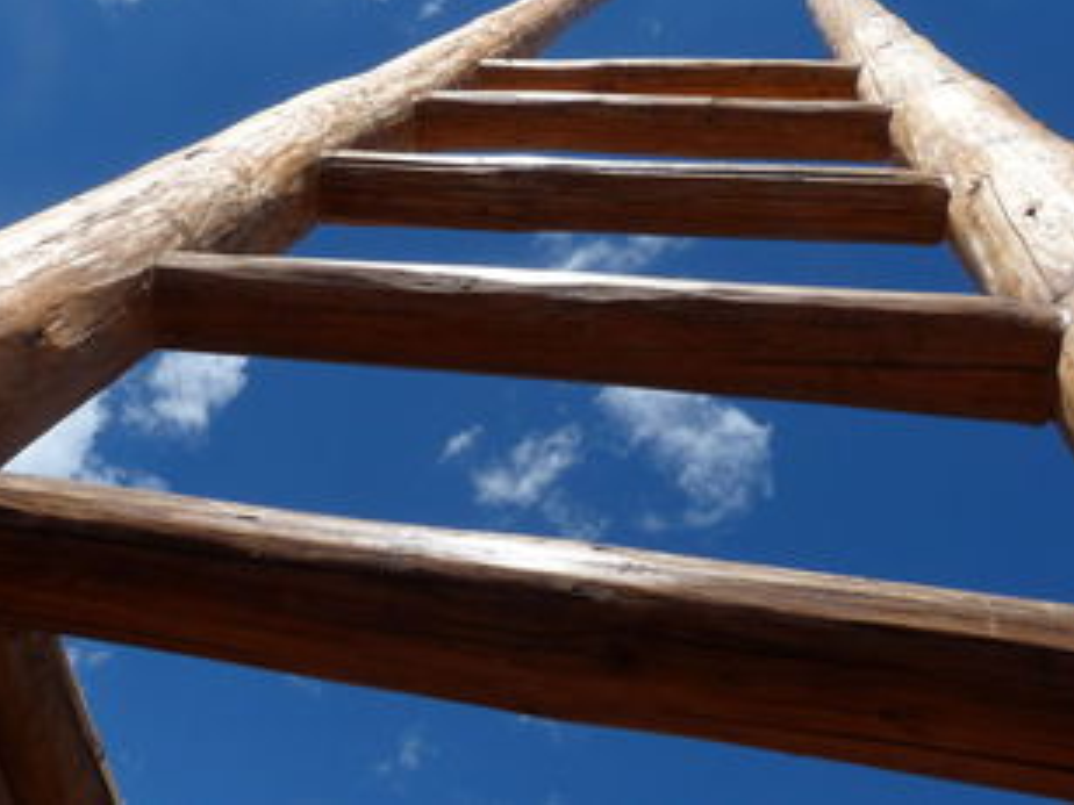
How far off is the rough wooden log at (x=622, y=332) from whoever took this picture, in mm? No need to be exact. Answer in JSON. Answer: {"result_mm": 850}
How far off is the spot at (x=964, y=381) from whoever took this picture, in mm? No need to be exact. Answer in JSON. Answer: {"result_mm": 823}
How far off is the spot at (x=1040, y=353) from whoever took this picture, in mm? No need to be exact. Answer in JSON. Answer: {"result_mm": 833}
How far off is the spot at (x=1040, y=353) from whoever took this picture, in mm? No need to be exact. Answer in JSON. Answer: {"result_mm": 833}
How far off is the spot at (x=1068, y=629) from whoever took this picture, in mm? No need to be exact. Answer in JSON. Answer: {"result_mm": 611}
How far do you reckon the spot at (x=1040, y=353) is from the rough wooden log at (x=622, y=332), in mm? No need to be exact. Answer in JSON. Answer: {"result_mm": 199}
